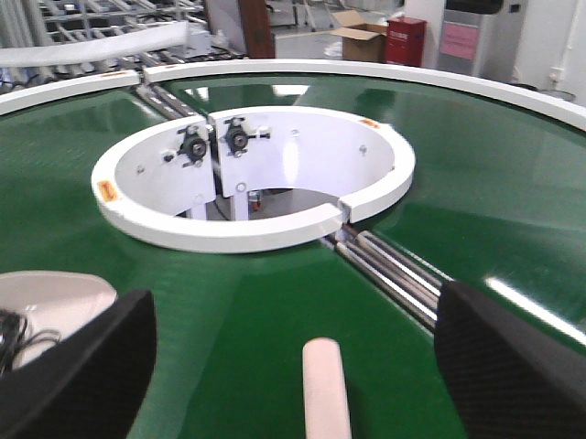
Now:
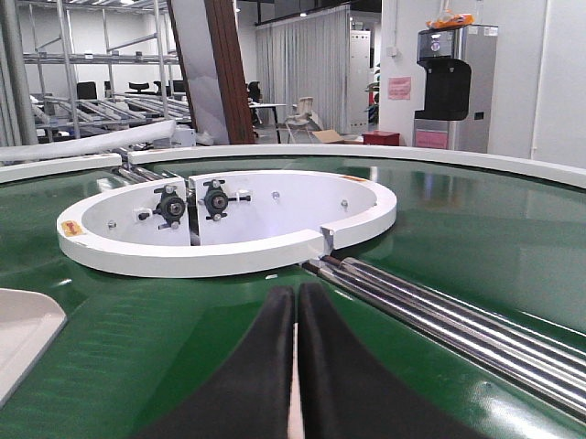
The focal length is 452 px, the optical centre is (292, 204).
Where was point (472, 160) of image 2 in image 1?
[496, 92]
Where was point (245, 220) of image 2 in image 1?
[266, 156]
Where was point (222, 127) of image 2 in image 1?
[238, 29]
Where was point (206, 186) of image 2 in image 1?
[227, 124]
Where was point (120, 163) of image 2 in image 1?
[137, 81]
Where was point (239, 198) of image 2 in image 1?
[259, 136]
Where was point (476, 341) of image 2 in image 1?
hidden
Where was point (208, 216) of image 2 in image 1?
[229, 152]
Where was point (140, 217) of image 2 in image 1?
[165, 158]
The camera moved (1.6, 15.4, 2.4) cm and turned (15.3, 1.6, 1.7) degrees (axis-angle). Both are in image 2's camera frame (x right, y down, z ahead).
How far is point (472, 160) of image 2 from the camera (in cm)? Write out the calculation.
Same point in image 1: (496, 92)
Lens distortion: small
Corrected for the turn = (496, 92) rotated by (-15.3, -1.6, -1.7) degrees = (474, 210)
Parallax in y = 210 − 160 = 50 px
Pixels from centre = 210 − 204 = 6 px
Depth = (focal length × move down − pixels from centre × move ahead) / parallax = (452 × 15.4 − 6 × 2.4) / 50 = (6960.8 − 14.4) / 50 = 6946.4 / 50 = 138.9 cm
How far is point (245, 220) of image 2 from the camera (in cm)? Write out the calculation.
Same point in image 1: (266, 156)
Lens distortion: small
Corrected for the turn = (266, 156) rotated by (-15.3, -1.6, -1.7) degrees = (253, 279)
Parallax in y = 279 − 220 = 59 px
Pixels from centre = 279 − 204 = 75 px
Depth = (focal length × move down − pixels from centre × move ahead) / parallax = (452 × 15.4 − 75 × 2.4) / 59 = (6960.8 − 180) / 59 = 6780.8 / 59 = 114.9 cm
